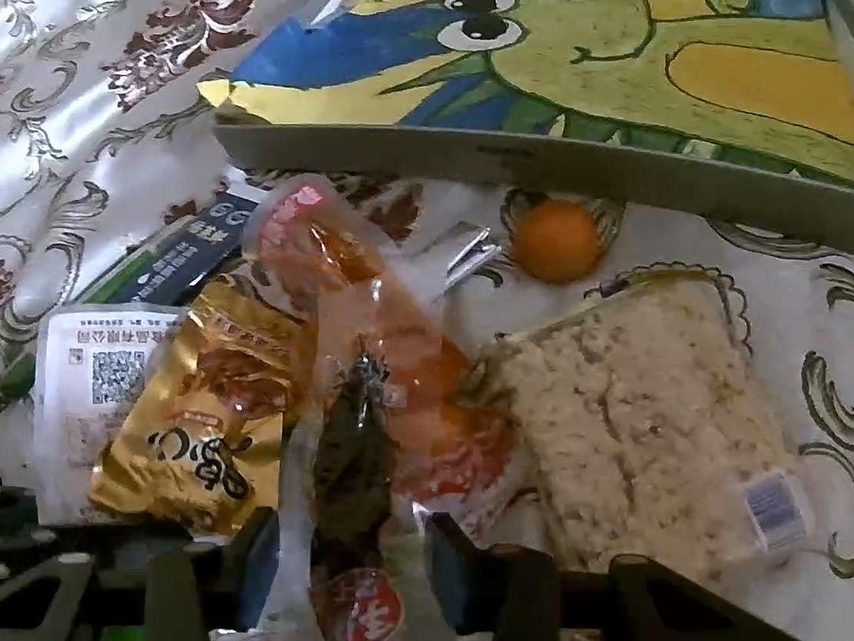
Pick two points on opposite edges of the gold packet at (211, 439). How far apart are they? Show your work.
Actual size ≈ 7.9 cm
Edges: (168, 517), (282, 314)
Size in the image = sqrt((282 - 168)^2 + (517 - 314)^2) = 233 px
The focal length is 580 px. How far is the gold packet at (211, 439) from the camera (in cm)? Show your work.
Depth = focal length * actual size / size in the image = 580 * 7.9 / 233 = 19.7 cm
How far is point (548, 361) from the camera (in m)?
0.174
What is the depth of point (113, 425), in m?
0.194
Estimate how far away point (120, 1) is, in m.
0.469
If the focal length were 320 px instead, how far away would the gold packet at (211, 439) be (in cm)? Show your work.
Depth = focal length * actual size / size in the image = 320 * 7.9 / 233 = 10.8 cm
